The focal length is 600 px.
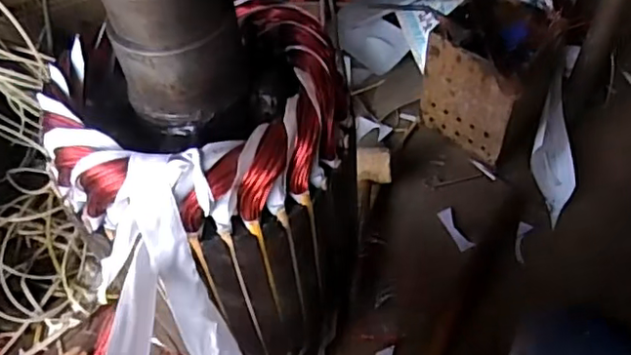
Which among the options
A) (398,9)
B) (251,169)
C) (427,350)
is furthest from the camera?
(398,9)

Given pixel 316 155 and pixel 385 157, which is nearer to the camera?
pixel 316 155

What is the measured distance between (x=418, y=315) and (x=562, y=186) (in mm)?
384

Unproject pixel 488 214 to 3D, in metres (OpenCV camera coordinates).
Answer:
(0.315, 0.067, 1.074)

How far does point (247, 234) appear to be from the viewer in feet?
1.355

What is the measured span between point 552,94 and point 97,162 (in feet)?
3.196

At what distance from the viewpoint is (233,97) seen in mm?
423

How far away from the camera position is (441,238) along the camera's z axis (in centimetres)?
105.4

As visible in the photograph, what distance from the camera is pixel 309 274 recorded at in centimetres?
49.0

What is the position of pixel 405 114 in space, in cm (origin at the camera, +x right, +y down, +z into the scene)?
(18.8, -13.1, 123.2)

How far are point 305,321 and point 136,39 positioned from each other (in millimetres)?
302

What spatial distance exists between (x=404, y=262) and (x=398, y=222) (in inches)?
3.34

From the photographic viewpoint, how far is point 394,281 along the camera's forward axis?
3.247 ft

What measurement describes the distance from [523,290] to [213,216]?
0.707m

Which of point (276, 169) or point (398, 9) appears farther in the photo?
point (398, 9)

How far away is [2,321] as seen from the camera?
98.5cm

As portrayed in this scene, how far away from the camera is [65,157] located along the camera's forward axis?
40.3 cm

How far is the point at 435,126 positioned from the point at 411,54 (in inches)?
7.16

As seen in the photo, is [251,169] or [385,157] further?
[385,157]

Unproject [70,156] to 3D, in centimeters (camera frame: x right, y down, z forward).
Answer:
(-16.1, -1.4, 40.3)

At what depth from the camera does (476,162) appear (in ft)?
3.746

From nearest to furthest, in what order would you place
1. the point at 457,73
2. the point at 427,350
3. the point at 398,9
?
the point at 427,350, the point at 457,73, the point at 398,9

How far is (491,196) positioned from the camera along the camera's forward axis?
1095 millimetres
